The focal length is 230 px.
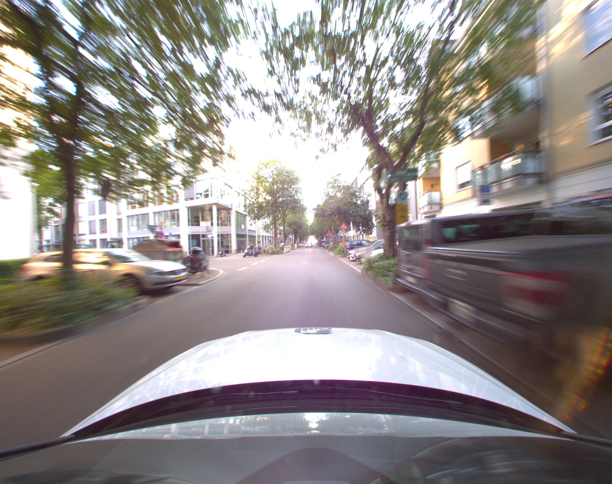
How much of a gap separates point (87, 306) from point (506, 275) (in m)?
7.01

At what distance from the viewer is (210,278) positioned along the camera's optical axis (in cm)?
1028

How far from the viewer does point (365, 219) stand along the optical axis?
881 inches

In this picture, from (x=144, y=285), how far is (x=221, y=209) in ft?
89.3

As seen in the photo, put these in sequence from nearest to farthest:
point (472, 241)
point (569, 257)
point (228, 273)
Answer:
point (569, 257), point (472, 241), point (228, 273)

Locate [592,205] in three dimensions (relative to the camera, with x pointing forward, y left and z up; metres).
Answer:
(2.95, -3.63, 0.44)

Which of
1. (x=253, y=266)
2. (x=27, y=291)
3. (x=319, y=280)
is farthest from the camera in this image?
(x=253, y=266)

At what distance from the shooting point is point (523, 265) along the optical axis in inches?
81.9

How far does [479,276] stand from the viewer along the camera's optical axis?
2495 mm

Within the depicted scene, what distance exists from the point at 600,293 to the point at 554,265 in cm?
43

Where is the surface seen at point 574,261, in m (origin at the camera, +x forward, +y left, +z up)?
(2.04, -2.36, -0.19)

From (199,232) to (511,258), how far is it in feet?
109

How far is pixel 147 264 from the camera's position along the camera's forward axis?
7244 millimetres

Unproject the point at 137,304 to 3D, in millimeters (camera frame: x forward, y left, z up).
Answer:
(5694, 4295, -1572)

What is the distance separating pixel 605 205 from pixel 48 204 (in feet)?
122

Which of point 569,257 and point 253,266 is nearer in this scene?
point 569,257

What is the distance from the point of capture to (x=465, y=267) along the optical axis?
2.72 meters

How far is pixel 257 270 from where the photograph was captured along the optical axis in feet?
40.8

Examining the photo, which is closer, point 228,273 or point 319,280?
point 319,280

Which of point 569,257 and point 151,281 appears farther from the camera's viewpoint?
point 151,281

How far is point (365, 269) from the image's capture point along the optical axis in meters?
10.1

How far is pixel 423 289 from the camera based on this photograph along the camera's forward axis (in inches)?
149

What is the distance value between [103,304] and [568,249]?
7.52 metres
